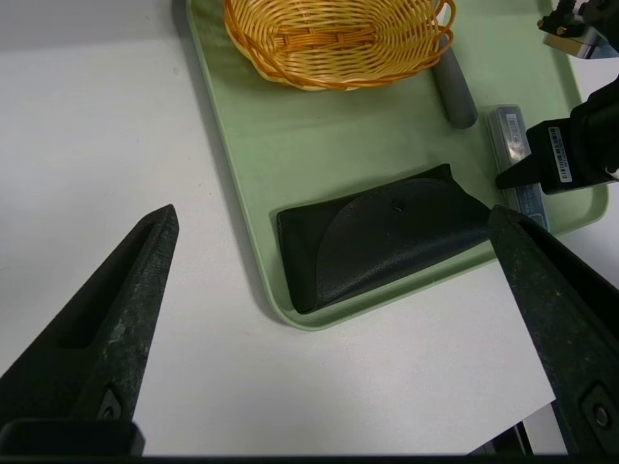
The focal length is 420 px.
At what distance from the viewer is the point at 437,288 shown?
34.6 cm

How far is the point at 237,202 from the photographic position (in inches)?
11.42

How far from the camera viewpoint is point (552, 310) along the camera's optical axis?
0.09 m

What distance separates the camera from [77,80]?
25.9 centimetres

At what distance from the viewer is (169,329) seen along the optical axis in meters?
0.26

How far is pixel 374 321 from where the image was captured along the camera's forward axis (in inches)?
12.62

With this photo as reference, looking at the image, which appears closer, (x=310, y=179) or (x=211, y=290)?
(x=211, y=290)

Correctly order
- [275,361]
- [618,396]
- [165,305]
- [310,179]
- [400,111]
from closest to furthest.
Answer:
[618,396] < [165,305] < [275,361] < [310,179] < [400,111]

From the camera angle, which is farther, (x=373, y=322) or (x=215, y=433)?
(x=373, y=322)

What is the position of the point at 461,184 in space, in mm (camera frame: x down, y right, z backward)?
(-41, 132, -366)

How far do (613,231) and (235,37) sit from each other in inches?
16.64

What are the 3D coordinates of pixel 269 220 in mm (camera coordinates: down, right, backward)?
(-8, -28, -295)

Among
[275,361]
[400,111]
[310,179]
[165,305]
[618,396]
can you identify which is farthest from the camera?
[400,111]

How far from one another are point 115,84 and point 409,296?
26.4cm

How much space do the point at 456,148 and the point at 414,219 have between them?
11.0cm

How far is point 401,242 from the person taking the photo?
289mm

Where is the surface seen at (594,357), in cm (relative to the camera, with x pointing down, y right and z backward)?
(2.3, 5.2, -7.8)

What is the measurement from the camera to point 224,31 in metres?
0.30

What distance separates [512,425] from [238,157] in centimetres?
31.9

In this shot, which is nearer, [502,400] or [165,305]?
[165,305]

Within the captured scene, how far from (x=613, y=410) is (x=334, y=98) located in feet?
0.95

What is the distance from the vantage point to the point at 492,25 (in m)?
0.41
